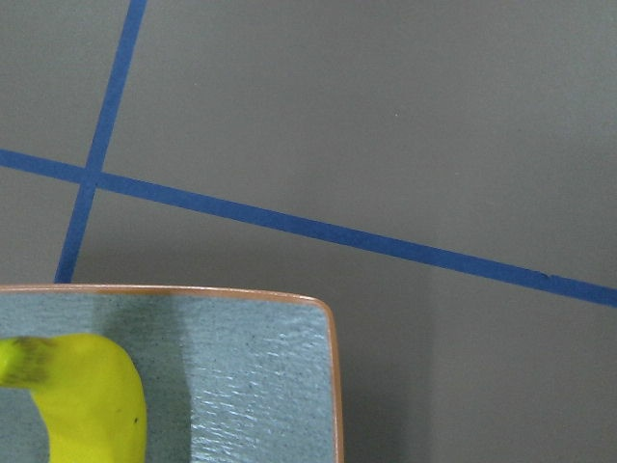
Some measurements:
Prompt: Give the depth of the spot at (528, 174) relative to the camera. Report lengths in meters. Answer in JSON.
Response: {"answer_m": 0.260}

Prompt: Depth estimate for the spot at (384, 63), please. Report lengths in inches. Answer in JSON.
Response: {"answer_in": 10.6}

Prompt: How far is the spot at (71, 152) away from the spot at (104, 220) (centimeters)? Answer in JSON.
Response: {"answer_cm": 4.7}

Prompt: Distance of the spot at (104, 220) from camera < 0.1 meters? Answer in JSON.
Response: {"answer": false}

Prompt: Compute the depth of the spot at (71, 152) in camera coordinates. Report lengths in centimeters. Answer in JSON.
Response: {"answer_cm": 27.2}

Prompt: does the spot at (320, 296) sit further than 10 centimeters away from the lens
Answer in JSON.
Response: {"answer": true}

